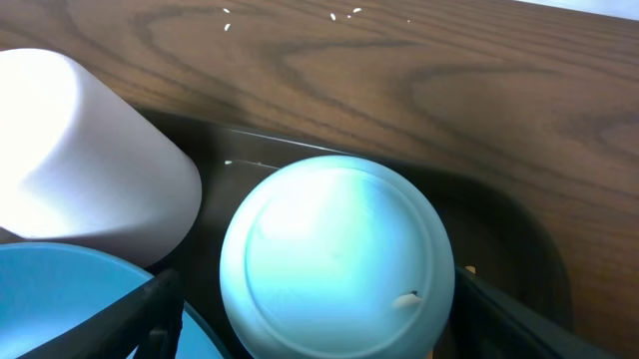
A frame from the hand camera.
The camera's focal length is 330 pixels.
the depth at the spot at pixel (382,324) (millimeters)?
70 mm, roughly.

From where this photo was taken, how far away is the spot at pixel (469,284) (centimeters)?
Looks like 8.3 cm.

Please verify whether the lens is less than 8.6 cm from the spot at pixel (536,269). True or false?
False

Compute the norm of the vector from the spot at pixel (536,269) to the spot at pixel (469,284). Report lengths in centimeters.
That's roughly 9.3 cm.

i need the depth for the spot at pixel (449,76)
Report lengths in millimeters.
The camera is 214 mm from the spot at pixel (449,76).

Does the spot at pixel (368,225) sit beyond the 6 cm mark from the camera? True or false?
True

